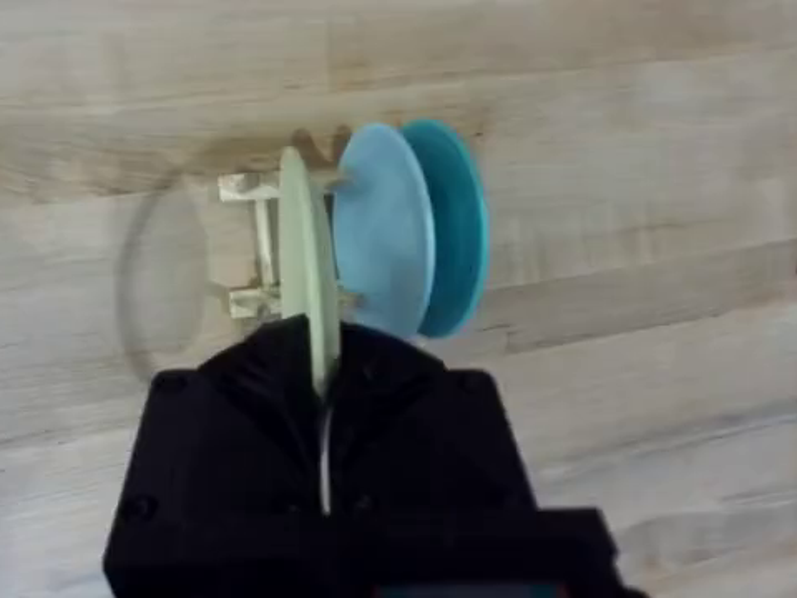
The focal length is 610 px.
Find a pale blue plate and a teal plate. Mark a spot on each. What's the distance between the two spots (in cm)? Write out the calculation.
Pale blue plate: pixel (381, 225), depth ~ 31.9 cm
Teal plate: pixel (459, 206), depth ~ 28.2 cm
Gap in the image plane ~ 3.3 cm
Depth gap = 31.9 - 28.2 = 3.7 cm
Distance = sqrt(gap in the image plane**2 + depth gap**2) = sqrt(3.3**2 + 3.7**2) = 5.0 cm
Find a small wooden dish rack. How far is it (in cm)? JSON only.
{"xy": [249, 188], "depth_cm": 35.1}
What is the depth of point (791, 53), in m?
0.434
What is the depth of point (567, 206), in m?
0.408
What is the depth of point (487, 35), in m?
0.389
